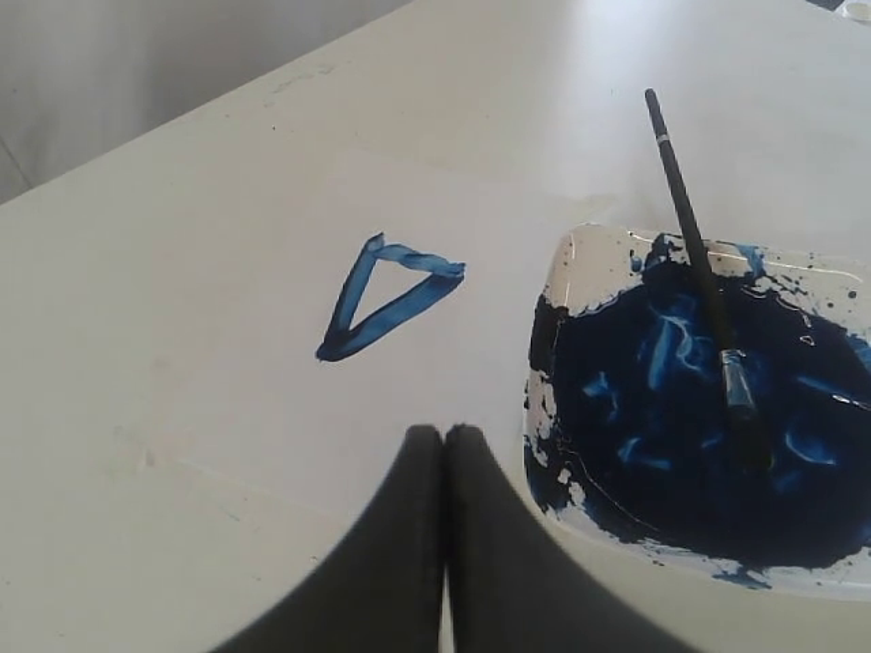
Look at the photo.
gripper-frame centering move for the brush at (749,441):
18.5 cm right and 14.9 cm down
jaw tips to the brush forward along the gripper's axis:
24.3 cm
